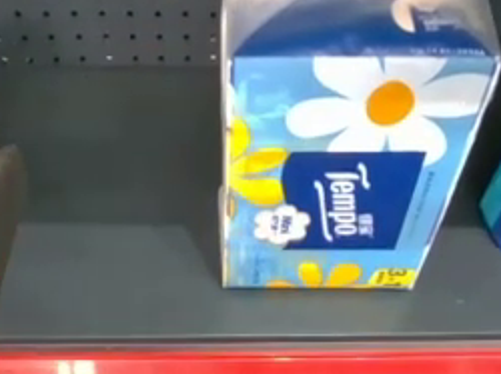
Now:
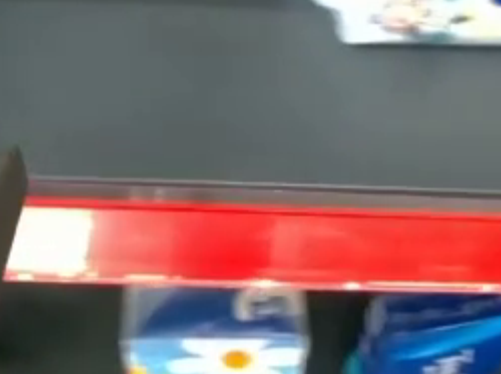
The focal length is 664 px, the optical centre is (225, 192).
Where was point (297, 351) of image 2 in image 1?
[479, 84]
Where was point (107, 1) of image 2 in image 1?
out of view
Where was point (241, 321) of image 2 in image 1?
[404, 32]
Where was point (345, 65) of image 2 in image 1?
out of view
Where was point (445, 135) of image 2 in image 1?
out of view
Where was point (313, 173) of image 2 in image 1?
out of view
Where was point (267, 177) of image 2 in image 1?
out of view
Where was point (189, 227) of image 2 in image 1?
out of view
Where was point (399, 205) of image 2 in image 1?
out of view
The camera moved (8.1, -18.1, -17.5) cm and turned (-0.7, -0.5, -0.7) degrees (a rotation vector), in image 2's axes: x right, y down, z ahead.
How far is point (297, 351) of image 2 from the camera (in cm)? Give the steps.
Same point in image 1: (479, 84)
Lens distortion: small
Without the rotation = (479, 84) rotated by (0.7, 0.5, 0.7) degrees = (488, 78)
Parallax in y = 78 - 351 = -273 px
Pixels from centre = 78 - 192 = -114 px
Depth = (focal length * move down - pixels from centre * move ahead) / parallax = (664 * (-18.1) - (-114) * (-17.5)) / (-273) = (-12018.4 - 1995) / (-273) = -14013.4 / (-273) = 51.3 cm
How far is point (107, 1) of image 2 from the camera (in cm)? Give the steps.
Same point in image 1: out of view, so can't triangulate
Depth ~ 39.5 cm
